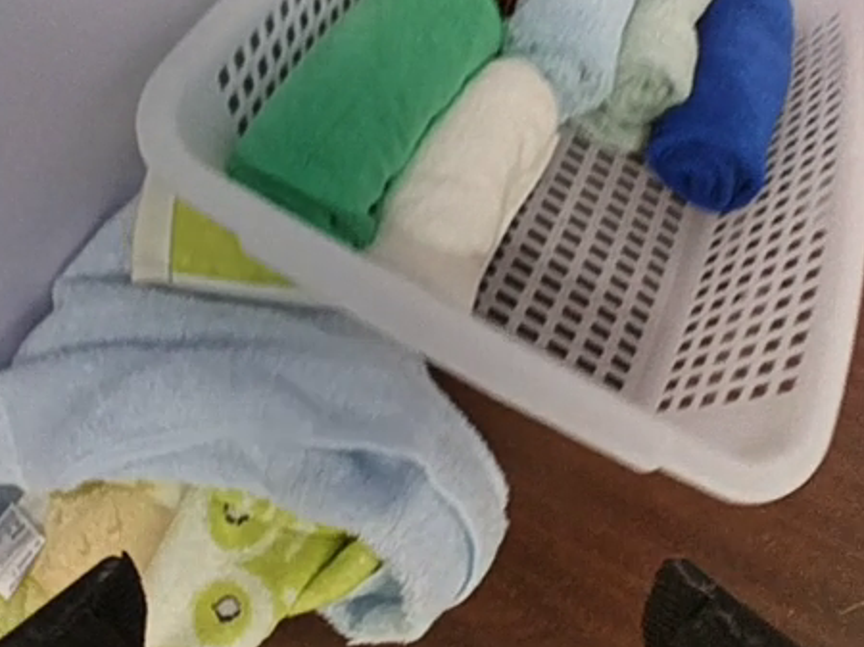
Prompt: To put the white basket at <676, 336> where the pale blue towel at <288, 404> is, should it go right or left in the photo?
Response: Left

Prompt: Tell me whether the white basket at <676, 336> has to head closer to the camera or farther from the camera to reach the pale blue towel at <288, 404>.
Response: Closer

